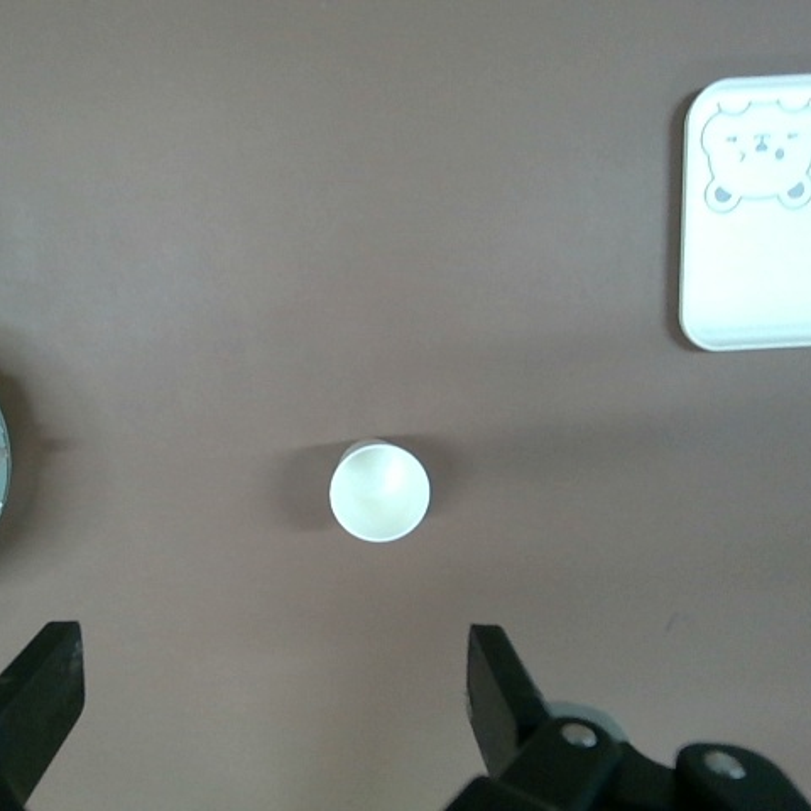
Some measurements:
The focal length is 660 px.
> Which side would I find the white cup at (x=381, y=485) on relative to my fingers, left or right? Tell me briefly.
I'm going with right.
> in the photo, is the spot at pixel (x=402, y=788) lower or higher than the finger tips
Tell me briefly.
In the photo, the spot at pixel (x=402, y=788) appears lower than the finger tips.
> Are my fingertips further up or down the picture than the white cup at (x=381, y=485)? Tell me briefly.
In the picture, the fingertips appear further down.
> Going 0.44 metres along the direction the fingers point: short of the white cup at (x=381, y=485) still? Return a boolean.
false
